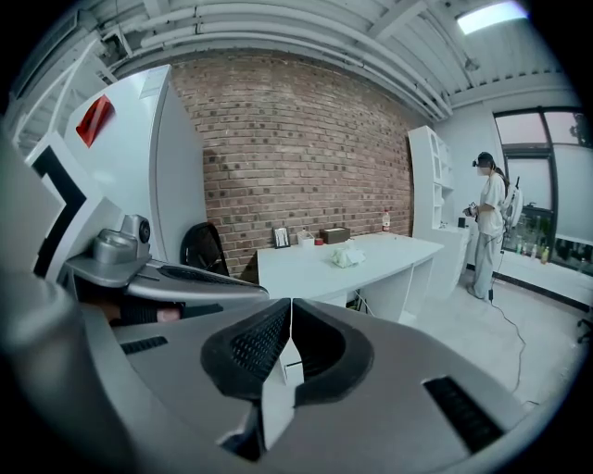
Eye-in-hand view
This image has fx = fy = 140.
**Question:** Which one is more distant from the lens: the spot at pixel (182, 227) or the spot at pixel (246, 292)?
A) the spot at pixel (246, 292) B) the spot at pixel (182, 227)
**Answer:** B

**Question:** closer one? the spot at pixel (279, 333) / the spot at pixel (404, 136)
A) the spot at pixel (279, 333) B) the spot at pixel (404, 136)
**Answer:** A

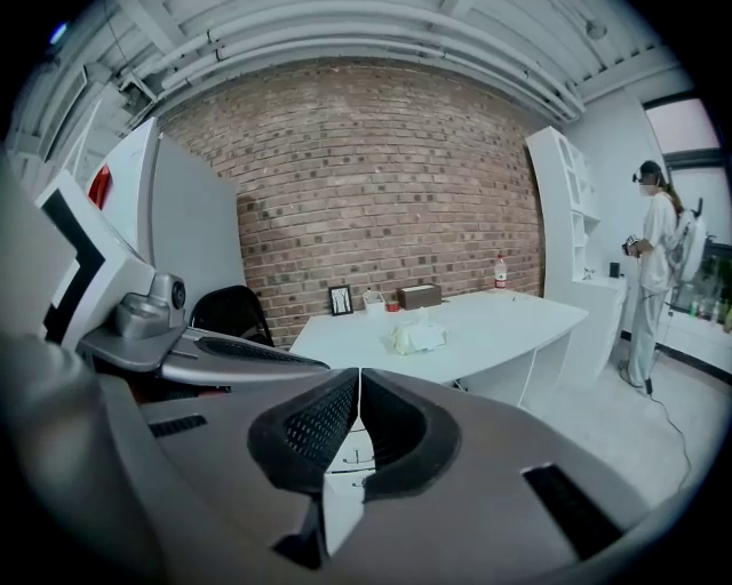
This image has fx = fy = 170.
**Question:** closer one? the spot at pixel (341, 413) / the spot at pixel (392, 271)
A) the spot at pixel (392, 271) B) the spot at pixel (341, 413)
**Answer:** B

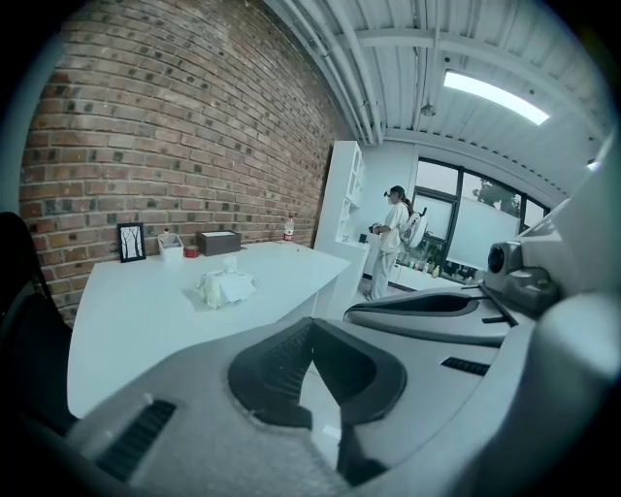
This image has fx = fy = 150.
**Question:** closer one? the spot at pixel (409, 149) / the spot at pixel (192, 143)
A) the spot at pixel (409, 149) B) the spot at pixel (192, 143)
**Answer:** B

